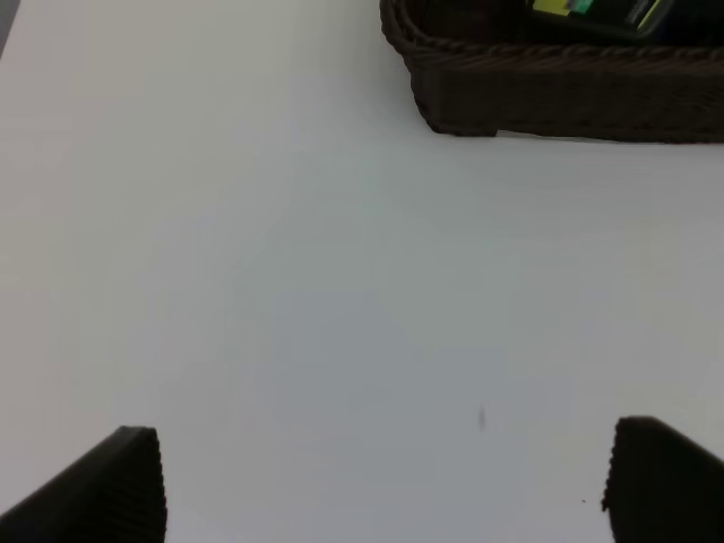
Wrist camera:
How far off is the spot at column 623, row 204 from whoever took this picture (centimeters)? about 45.2 centimeters
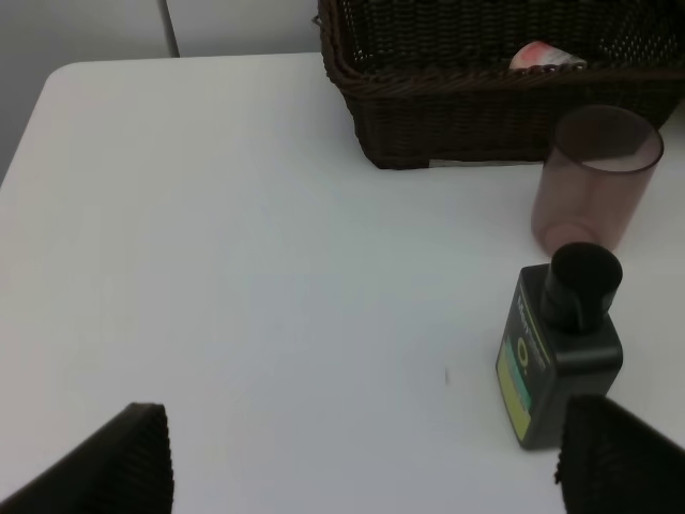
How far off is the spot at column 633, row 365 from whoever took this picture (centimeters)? about 42.2 centimeters
